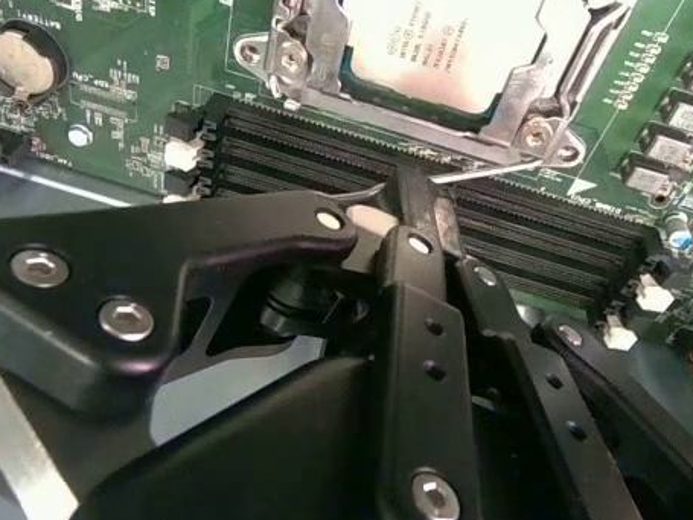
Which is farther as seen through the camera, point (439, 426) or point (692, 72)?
point (692, 72)

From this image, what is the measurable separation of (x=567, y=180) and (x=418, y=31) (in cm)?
6.6

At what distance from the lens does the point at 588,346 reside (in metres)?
0.116

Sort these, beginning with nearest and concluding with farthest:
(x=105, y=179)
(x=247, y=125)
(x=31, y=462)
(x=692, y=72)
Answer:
(x=31, y=462)
(x=692, y=72)
(x=247, y=125)
(x=105, y=179)

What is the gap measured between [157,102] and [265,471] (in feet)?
0.491

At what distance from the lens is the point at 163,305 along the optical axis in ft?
0.249

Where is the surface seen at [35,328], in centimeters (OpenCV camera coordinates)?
(-3.3, 0.7, 6.6)

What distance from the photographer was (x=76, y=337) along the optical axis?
67 mm

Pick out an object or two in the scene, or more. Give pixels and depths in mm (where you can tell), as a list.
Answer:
- thin wire lever (504,171)
- cpu (450,12): 144 mm
- coin battery (26,58): 179 mm

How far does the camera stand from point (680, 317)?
207 millimetres

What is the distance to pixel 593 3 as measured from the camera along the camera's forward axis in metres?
0.138

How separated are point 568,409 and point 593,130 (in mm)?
104

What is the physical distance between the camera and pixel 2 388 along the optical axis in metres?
0.069

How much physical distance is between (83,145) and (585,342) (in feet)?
0.562

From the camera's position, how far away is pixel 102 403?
0.069 metres

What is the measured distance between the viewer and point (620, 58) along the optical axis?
0.151m

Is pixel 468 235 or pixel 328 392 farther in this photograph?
pixel 468 235

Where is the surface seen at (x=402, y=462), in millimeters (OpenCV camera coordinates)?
(6, 22, 65)
